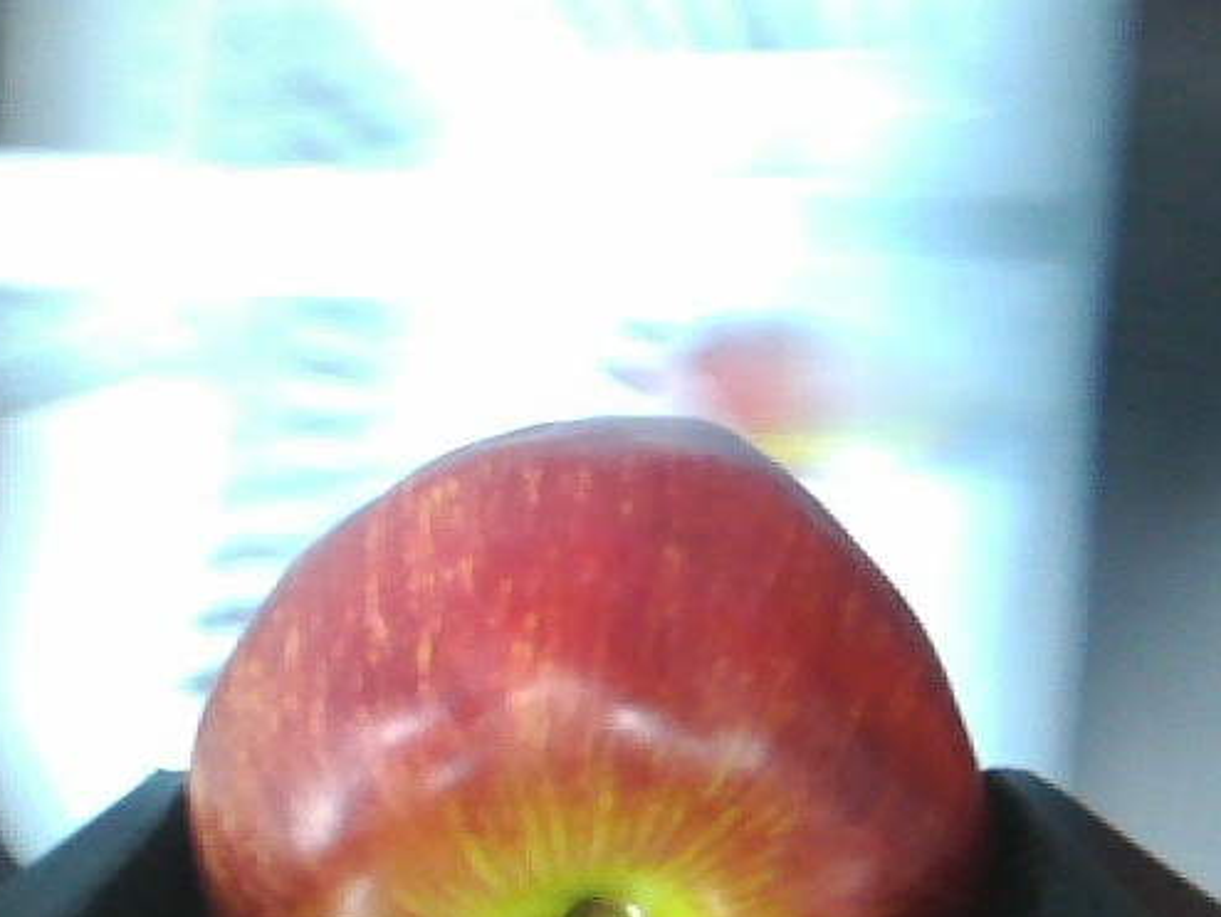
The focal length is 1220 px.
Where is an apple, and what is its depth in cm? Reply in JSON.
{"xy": [589, 814], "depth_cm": 10.0}
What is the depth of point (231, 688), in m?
0.12
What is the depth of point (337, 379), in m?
0.40
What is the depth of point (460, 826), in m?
0.10
